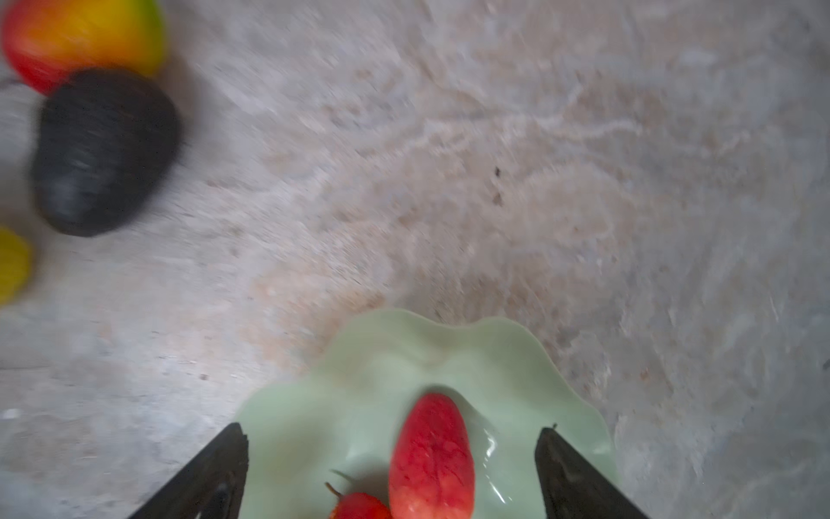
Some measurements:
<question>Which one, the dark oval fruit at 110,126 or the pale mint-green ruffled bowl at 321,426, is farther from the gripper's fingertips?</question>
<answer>dark oval fruit</answer>
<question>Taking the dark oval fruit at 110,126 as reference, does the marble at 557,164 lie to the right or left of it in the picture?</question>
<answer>right</answer>
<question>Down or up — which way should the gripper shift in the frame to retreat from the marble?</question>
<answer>down</answer>
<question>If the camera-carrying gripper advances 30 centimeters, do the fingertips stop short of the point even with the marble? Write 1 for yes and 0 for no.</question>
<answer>0</answer>
